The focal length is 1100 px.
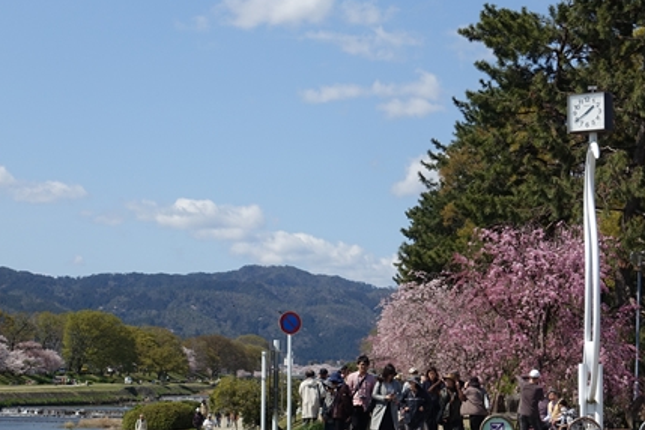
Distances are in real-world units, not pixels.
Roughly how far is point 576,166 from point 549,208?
1.58m

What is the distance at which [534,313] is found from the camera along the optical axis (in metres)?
35.0

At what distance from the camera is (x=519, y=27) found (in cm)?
3618

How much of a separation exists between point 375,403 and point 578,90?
17537 millimetres

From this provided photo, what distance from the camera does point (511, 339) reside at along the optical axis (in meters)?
34.8

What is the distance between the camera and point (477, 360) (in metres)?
37.8

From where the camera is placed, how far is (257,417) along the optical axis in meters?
59.9

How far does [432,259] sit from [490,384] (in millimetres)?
12229

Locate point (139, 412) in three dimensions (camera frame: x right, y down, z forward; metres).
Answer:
(-10.61, 11.45, 63.21)

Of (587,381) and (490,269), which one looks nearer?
(587,381)

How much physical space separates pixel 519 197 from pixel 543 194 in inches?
39.0

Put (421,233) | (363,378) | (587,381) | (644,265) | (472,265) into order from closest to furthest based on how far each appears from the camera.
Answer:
1. (363,378)
2. (587,381)
3. (644,265)
4. (472,265)
5. (421,233)

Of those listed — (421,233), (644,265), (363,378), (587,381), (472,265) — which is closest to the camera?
(363,378)

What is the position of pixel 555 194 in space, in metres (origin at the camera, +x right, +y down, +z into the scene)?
(7.17, -0.63, 34.43)

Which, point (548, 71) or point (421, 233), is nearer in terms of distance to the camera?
point (548, 71)

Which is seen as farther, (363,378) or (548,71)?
(548,71)

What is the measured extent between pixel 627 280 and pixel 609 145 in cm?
428

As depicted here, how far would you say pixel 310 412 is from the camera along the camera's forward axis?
2011 centimetres

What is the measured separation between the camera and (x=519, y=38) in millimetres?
35837

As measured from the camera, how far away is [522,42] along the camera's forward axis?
35752 mm

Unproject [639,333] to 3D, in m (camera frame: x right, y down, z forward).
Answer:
(9.17, 3.41, 32.59)

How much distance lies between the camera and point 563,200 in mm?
34550

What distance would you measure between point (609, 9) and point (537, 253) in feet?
25.9
